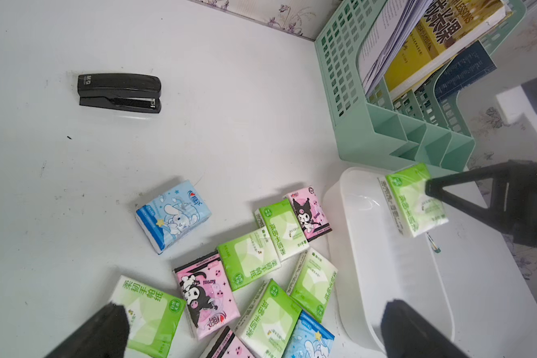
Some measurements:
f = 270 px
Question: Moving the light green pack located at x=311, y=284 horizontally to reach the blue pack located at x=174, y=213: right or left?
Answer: left

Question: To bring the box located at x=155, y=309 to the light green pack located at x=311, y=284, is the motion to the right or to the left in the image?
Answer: right

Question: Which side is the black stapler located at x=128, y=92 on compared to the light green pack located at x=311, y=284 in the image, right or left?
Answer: left

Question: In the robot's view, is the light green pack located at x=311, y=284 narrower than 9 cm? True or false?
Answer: True.

